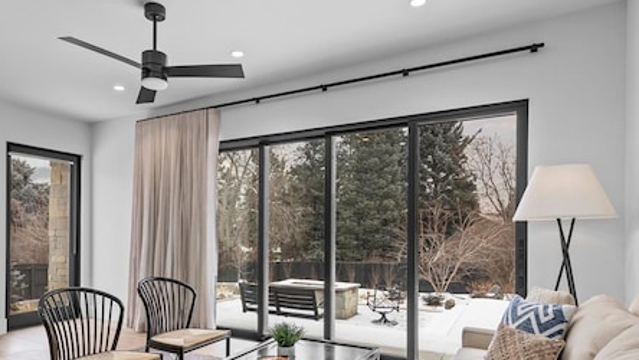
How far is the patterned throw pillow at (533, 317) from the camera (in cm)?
220.3
